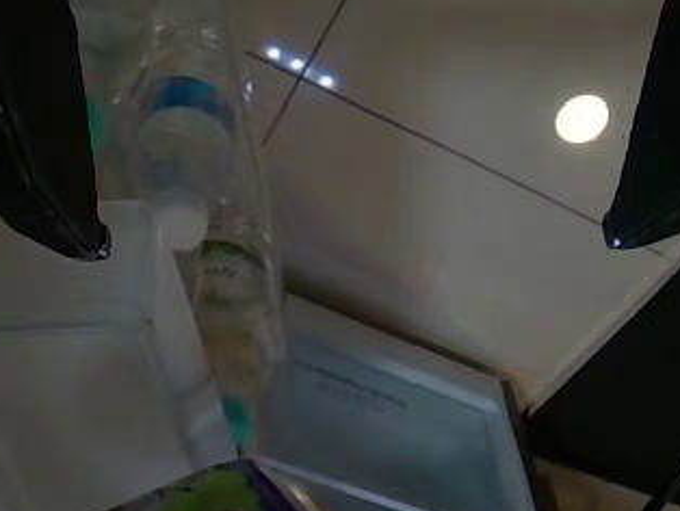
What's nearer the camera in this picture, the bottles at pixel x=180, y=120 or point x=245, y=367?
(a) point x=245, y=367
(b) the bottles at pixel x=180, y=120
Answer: (b)
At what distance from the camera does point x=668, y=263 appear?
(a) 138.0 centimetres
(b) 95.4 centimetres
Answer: (b)
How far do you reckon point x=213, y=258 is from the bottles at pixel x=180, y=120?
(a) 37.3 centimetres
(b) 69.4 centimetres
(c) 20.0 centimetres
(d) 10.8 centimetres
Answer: (d)
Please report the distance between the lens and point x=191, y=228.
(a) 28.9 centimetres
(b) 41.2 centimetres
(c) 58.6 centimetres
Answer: (b)
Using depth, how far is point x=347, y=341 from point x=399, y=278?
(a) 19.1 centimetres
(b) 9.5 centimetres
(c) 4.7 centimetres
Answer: (b)
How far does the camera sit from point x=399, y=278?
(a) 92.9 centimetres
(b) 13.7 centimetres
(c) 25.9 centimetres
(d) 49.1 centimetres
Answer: (a)
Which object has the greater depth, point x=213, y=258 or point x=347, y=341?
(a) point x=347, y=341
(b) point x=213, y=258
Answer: (a)
